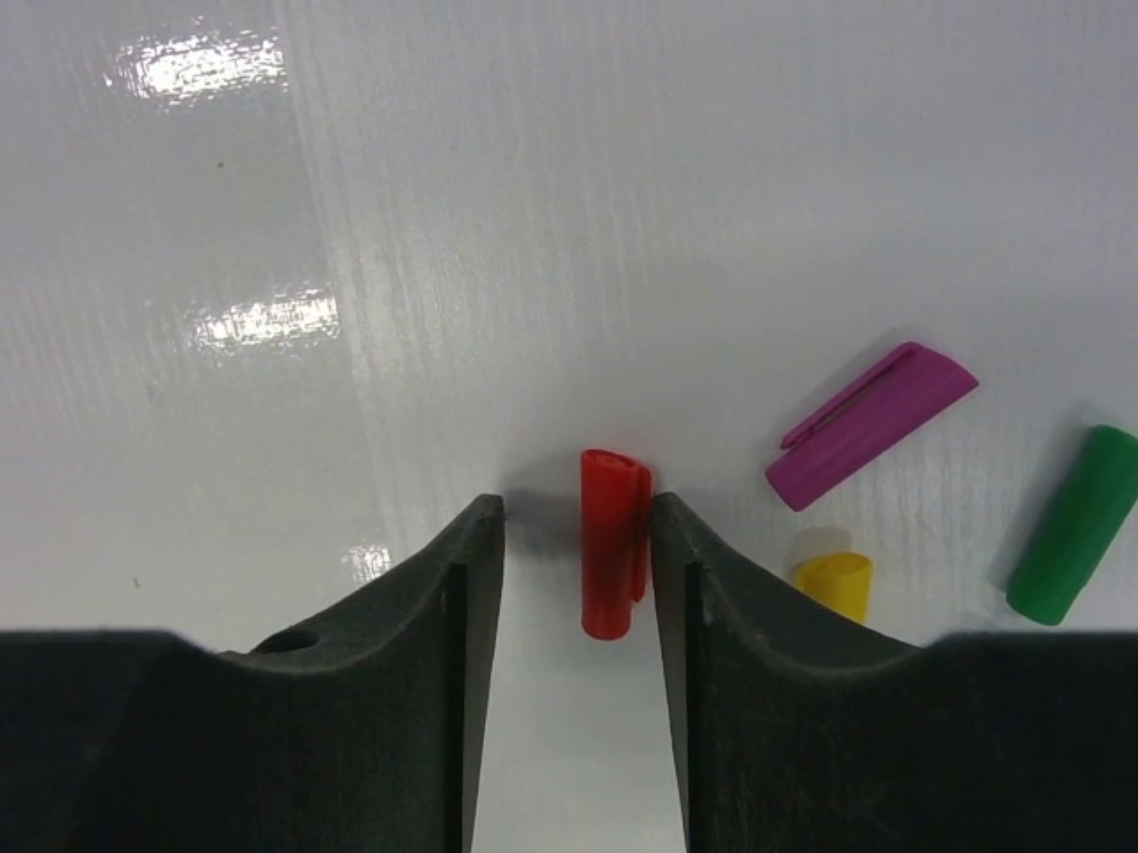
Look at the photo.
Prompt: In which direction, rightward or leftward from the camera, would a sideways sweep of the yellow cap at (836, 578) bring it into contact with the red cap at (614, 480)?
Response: leftward

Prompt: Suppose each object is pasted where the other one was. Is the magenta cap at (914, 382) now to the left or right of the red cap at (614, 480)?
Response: left

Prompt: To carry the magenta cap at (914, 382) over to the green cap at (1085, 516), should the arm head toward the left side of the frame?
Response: no

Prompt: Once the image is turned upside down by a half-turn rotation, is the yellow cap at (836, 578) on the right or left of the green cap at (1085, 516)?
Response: right

